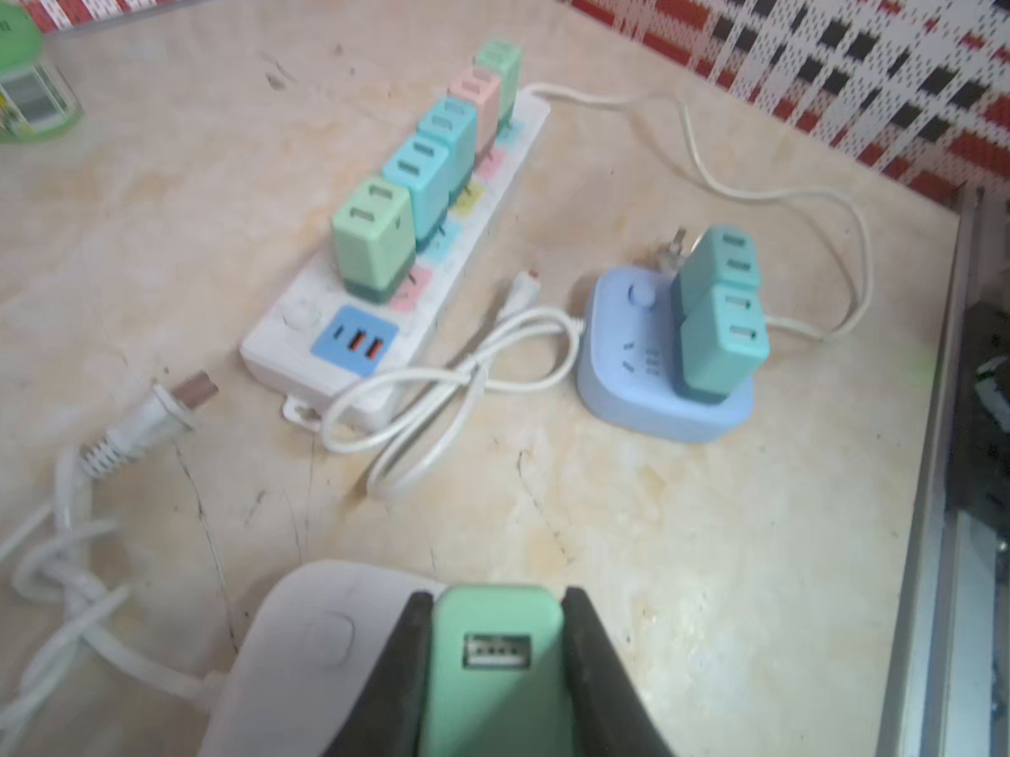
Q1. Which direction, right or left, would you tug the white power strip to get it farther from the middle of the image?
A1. left

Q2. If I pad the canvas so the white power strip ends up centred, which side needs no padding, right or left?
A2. right

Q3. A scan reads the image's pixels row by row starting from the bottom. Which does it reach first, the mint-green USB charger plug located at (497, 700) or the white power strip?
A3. the mint-green USB charger plug

